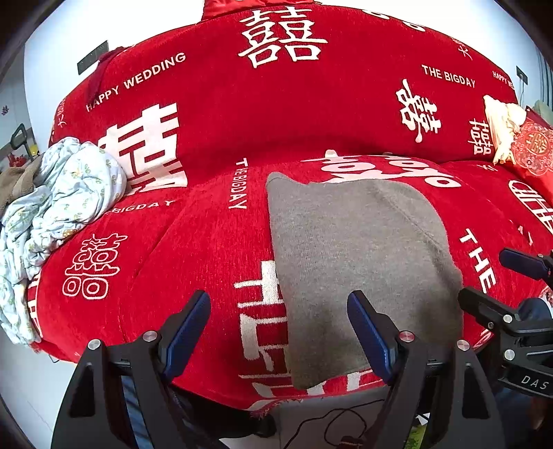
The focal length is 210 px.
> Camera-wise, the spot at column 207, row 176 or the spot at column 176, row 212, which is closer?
The spot at column 176, row 212
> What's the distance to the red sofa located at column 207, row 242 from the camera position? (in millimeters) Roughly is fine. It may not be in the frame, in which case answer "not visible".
Roughly 304 mm
